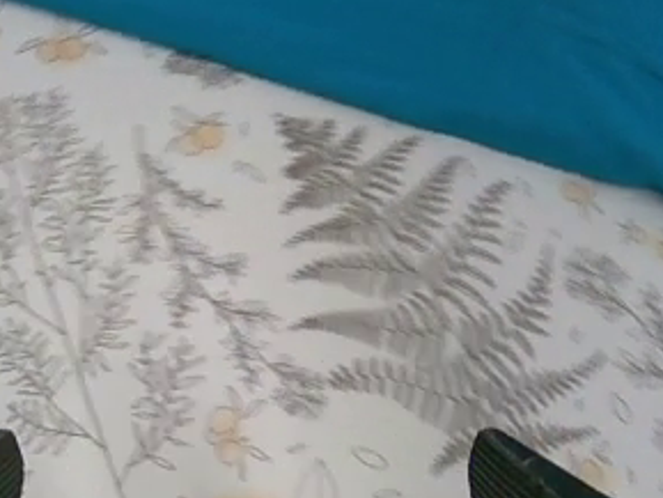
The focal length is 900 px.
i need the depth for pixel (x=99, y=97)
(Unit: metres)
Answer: Roughly 0.326 m.
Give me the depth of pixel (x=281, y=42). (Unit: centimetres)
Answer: Somewhere near 34.3 cm.
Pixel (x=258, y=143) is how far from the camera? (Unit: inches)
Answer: I'd say 13.1 in.
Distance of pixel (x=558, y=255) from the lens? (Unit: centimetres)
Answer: Approximately 33.8 cm.
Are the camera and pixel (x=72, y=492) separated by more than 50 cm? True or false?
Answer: False.
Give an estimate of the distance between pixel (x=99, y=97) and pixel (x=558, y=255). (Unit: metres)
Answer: Around 0.176 m, point to point.
